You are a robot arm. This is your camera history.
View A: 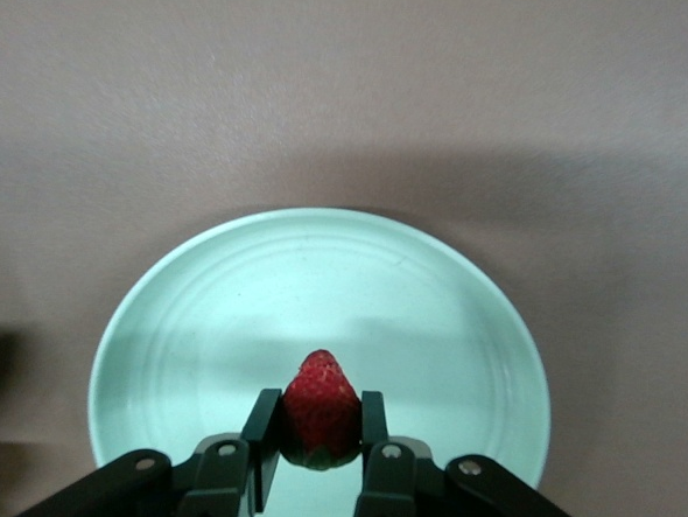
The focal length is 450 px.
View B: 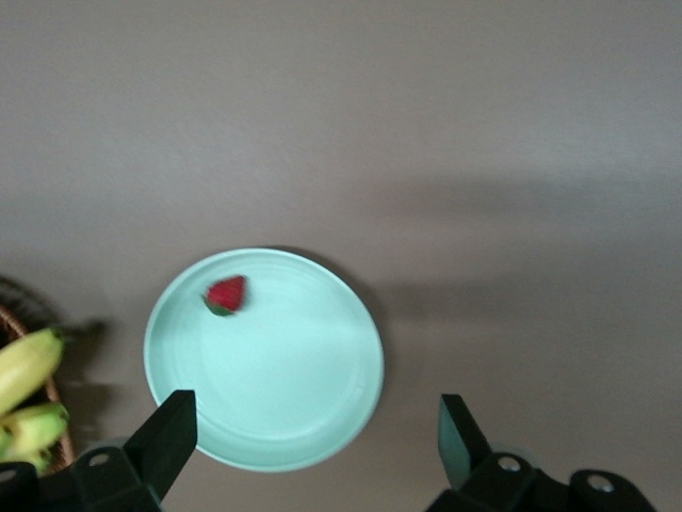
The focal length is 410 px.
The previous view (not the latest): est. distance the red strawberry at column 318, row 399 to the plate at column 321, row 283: 66 mm
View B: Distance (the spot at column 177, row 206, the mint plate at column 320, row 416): 220 mm
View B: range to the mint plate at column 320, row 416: 369 mm
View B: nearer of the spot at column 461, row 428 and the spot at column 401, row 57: the spot at column 461, row 428
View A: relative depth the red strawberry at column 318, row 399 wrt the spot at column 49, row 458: -86 mm
